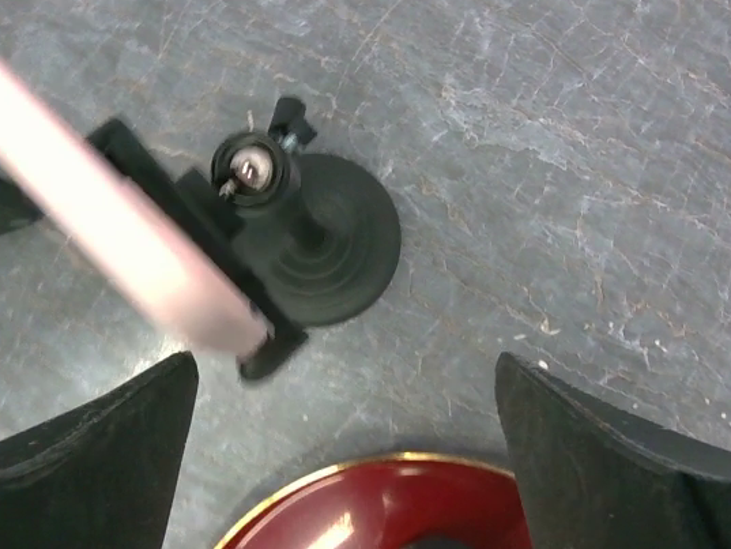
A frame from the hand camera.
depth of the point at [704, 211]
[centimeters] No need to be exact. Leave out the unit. 35
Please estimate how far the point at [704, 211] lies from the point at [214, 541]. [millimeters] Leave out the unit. 382
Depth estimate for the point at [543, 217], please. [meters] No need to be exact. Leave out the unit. 0.35
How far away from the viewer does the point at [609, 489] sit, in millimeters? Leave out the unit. 84
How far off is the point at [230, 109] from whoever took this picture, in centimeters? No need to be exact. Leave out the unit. 36
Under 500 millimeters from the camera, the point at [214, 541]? Yes.
